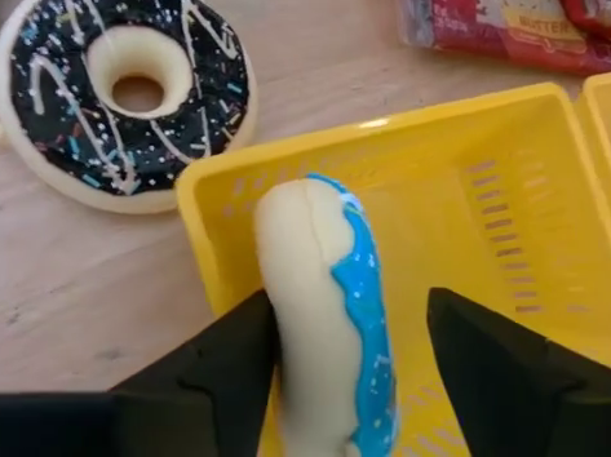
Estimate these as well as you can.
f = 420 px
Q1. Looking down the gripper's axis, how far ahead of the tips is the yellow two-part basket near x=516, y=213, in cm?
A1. 8.1

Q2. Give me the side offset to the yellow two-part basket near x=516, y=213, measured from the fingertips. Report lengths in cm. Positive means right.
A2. +8.0

